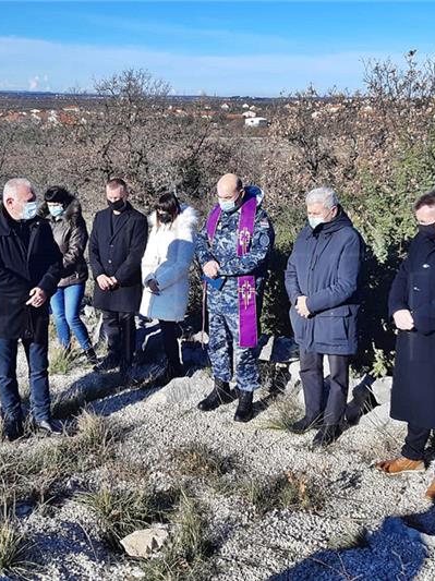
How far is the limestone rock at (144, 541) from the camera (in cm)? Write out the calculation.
Edge pixels: (125, 553), (168, 530)
Physical span: about 26.7 cm
Span in pixels = sqrt((168 - 125)^2 + (553 - 530)^2) = 49 px
Focal length: about 670 px
Distance = focal length * physical span / span in pixels = 670 * 26.7 / 49 = 365.1 cm
